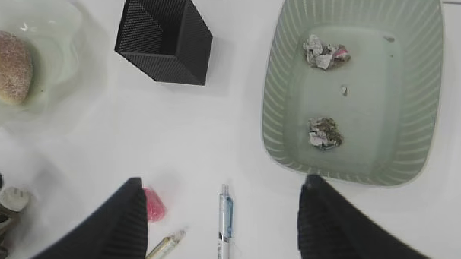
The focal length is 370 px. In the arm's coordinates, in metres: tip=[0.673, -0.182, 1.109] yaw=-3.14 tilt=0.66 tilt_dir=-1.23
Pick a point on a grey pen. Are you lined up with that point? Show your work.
Grey pen: pixel (225, 199)
Where the gripper would land if lowered vertically: (285, 180)
Error right in the image ≈ -0.069 m
Error up in the image ≈ -0.022 m
Image right, in the arm's axes = (cos(yaw), sin(yaw)) = (cos(-3.14), sin(-3.14)) = (-1.000, -0.002)
Image up, in the arm's axes = (-sin(yaw), cos(yaw)) = (0.002, -1.000)
Move = error right × image right + error up × image up = -0.069 × (-1.000, -0.002) + (-0.022) × (0.002, -1.000) = (0.069, 0.022) m
New position = tip + move = (0.673, -0.182) + (0.069, 0.022) = (0.742, -0.160) m
Length of the move = √(0.069² + 0.022²) = 0.072 m
Lined up (within 0.02 m)? 0.072 ≥ 0.02, so no
